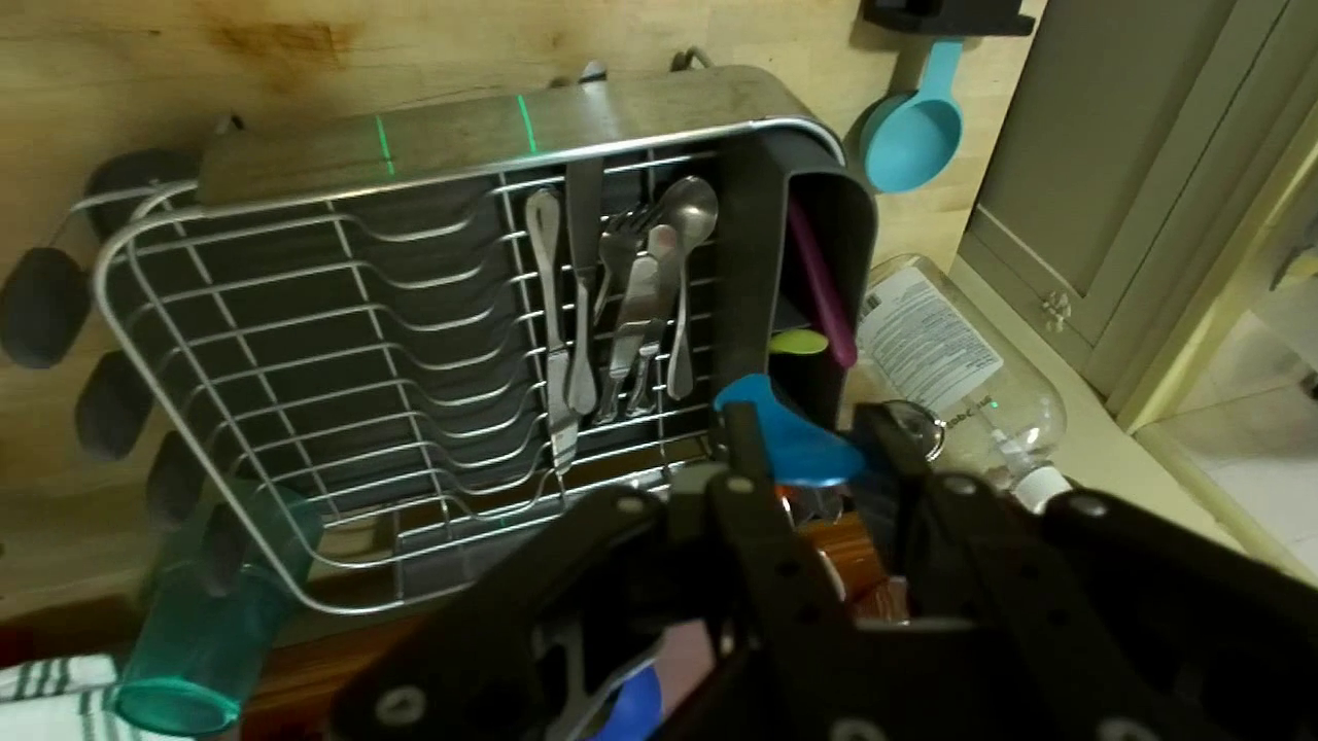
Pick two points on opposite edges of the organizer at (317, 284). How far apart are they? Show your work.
Physical size ≈ 35.8 cm
Opposite edges: (150, 392), (858, 296)
Size in the image = √((858 − 150)² + (392 − 296)²) = 714 px
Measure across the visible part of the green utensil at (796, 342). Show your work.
Physical size ≈ 3.2 cm
Opposite edges: (770, 342), (828, 342)
Size in the image = 828 − 770 = 58 px
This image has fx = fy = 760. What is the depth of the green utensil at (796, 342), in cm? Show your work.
Distance = focal length × physical size ÷ size in the image = 760 × 3.2 ÷ 58 = 41.9 cm
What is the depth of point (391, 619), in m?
0.558
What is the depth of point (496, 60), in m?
0.421
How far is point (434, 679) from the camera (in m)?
0.084
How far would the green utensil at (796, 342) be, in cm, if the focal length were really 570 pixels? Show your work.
Distance = focal length × physical size ÷ size in the image = 570 × 3.2 ÷ 58 = 31.4 cm
